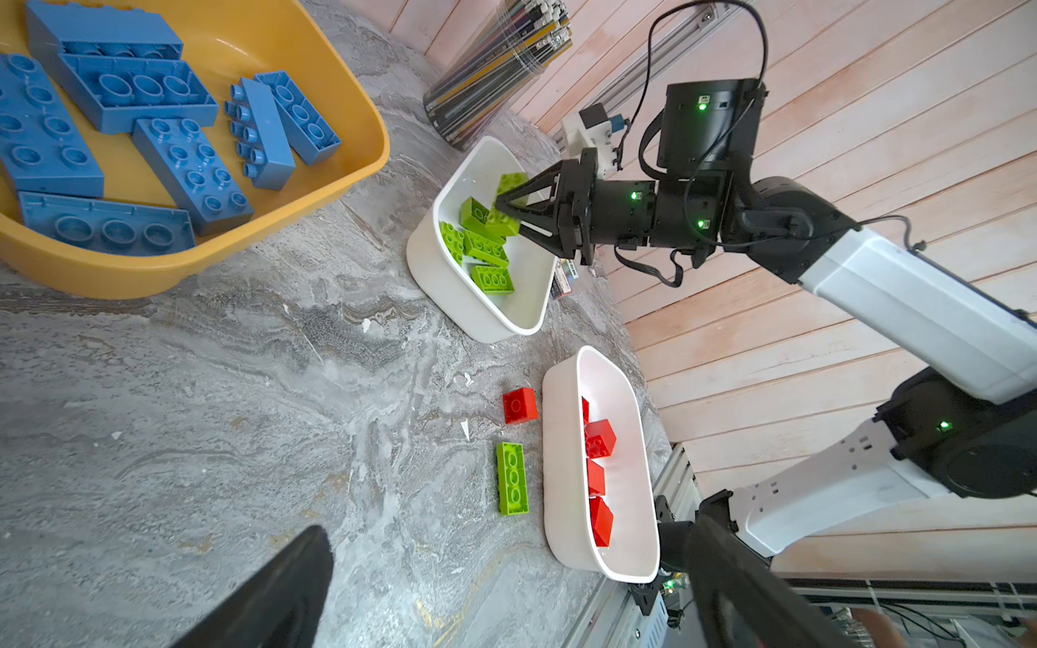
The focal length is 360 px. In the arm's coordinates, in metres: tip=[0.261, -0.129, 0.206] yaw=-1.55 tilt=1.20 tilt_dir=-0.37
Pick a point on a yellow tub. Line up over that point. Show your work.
Yellow tub: at (243, 39)
Spot straight below the gripper: (261, 569)
Offset right in the image ~ -0.133 m
Offset up in the image ~ 0.341 m
Image right, in the arm's axes = (cos(yaw), sin(yaw)) = (cos(-1.55), sin(-1.55)) = (0.021, -1.000)
Image up, in the arm's axes = (-sin(yaw), cos(yaw)) = (1.000, 0.021)
Move = offset right * image right + offset up * image up = -0.133 * (0.021, -1.000) + 0.341 * (1.000, 0.021) = (0.338, 0.140) m
Target = tip + move = (0.261, -0.129) + (0.338, 0.140) = (0.599, 0.011) m
Length of the move = sqrt(0.338**2 + 0.140**2) = 0.366 m
Lined up before moving (within 0.02 m)? 0.366 >= 0.02, so no
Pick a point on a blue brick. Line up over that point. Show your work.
Blue brick: at (174, 147)
Spot straight below the gripper: (261, 569)
Offset right in the image ~ -0.126 m
Offset up in the image ~ 0.207 m
Image right, in the arm's axes = (cos(yaw), sin(yaw)) = (cos(-1.55), sin(-1.55)) = (0.021, -1.000)
Image up, in the arm's axes = (-sin(yaw), cos(yaw)) = (1.000, 0.021)
Move = offset right * image right + offset up * image up = -0.126 * (0.021, -1.000) + 0.207 * (1.000, 0.021) = (0.204, 0.130) m
Target = tip + move = (0.261, -0.129) + (0.204, 0.130) = (0.465, 0.001) m
Length of the move = sqrt(0.204**2 + 0.130**2) = 0.242 m
Lined up before moving (within 0.02 m)? 0.242 >= 0.02, so no
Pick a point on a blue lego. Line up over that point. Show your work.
Blue lego: at (315, 140)
Spot straight below the gripper: (261, 569)
Offset right in the image ~ -0.063 m, ignoring height (the point only appears right of the landing spot because of the viewpoint)
Offset up in the image ~ 0.286 m
Image right, in the arm's axes = (cos(yaw), sin(yaw)) = (cos(-1.55), sin(-1.55)) = (0.021, -1.000)
Image up, in the arm's axes = (-sin(yaw), cos(yaw)) = (1.000, 0.021)
Move = offset right * image right + offset up * image up = -0.063 * (0.021, -1.000) + 0.286 * (1.000, 0.021) = (0.285, 0.069) m
Target = tip + move = (0.261, -0.129) + (0.285, 0.069) = (0.546, -0.060) m
Length of the move = sqrt(0.285**2 + 0.069**2) = 0.293 m
Lined up before moving (within 0.02 m)? 0.293 >= 0.02, so no
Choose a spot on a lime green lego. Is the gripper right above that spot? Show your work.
Lime green lego: at (513, 489)
Spot straight below the gripper: (261, 569)
Offset right in the image ~ 0.202 m
Offset up in the image ~ 0.067 m
Image right, in the arm's axes = (cos(yaw), sin(yaw)) = (cos(-1.55), sin(-1.55)) = (0.021, -1.000)
Image up, in the arm's axes = (-sin(yaw), cos(yaw)) = (1.000, 0.021)
Move = offset right * image right + offset up * image up = 0.202 * (0.021, -1.000) + 0.067 * (1.000, 0.021) = (0.071, -0.201) m
Target = tip + move = (0.261, -0.129) + (0.071, -0.201) = (0.332, -0.330) m
Length of the move = sqrt(0.071**2 + (-0.201)**2) = 0.213 m
Lined up (within 0.02 m)? 0.213 >= 0.02, so no
